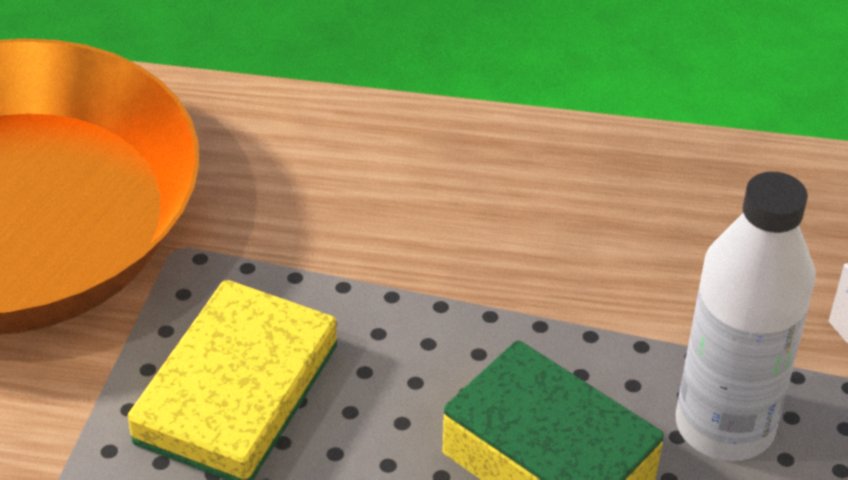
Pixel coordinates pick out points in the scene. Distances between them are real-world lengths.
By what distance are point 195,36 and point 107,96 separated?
1277mm

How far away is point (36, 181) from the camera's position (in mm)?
1112

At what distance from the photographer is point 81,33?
7.877ft

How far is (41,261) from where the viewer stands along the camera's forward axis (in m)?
1.06

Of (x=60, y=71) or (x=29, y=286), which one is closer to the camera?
(x=29, y=286)

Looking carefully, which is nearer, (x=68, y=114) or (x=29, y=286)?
(x=29, y=286)

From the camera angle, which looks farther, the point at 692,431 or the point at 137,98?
the point at 137,98

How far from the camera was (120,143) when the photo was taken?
113.7cm

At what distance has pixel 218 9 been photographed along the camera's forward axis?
244.2cm

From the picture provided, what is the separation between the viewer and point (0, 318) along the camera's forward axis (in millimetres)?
992

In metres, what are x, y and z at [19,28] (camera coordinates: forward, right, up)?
(2.406, -0.553, 0.289)

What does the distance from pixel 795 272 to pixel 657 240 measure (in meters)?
0.22

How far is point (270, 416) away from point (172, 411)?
0.176 ft

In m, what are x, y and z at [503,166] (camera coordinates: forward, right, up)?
(1.134, 0.051, 0.047)

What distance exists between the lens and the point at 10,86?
1.15m

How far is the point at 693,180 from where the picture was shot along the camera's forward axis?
1.13 m

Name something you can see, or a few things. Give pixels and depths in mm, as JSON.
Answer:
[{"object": "bottle", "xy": [748, 324], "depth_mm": 891}]

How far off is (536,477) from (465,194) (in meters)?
0.25
